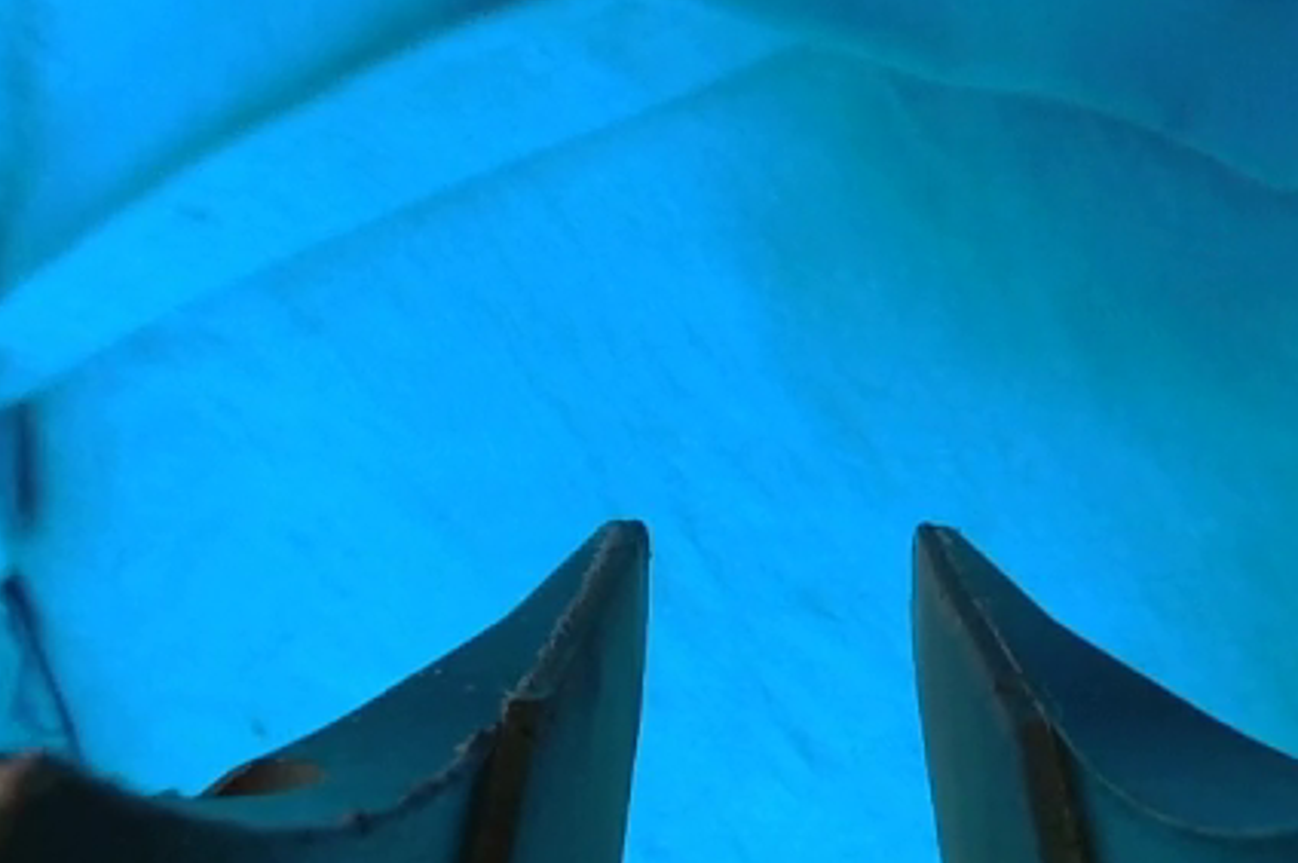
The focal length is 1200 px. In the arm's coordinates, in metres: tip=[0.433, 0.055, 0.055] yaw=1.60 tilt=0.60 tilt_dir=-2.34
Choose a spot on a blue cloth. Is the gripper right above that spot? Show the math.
Blue cloth: at (1128, 111)
Going straight down, the gripper lands at: (903, 404)
Offset right in the picture ≈ 0.029 m
Offset up in the picture ≈ 0.049 m
Picture right, in the arm's axes = (cos(yaw), sin(yaw)) = (cos(1.60), sin(1.60)) = (-0.029, 1.000)
Picture up, in the arm's axes = (-sin(yaw), cos(yaw)) = (-1.000, -0.029)
Move = offset right * picture right + offset up * picture up = 0.029 * (-0.029, 1.000) + 0.049 * (-1.000, -0.029) = (-0.050, 0.028) m
Goal = tip + move = (0.433, 0.055) + (-0.050, 0.028) = (0.383, 0.083) m
Length of the move = sqrt((-0.050)^2 + 0.028^2) = 0.057 m
Lined up (within 0.02 m)? 0.057 >= 0.02, so no
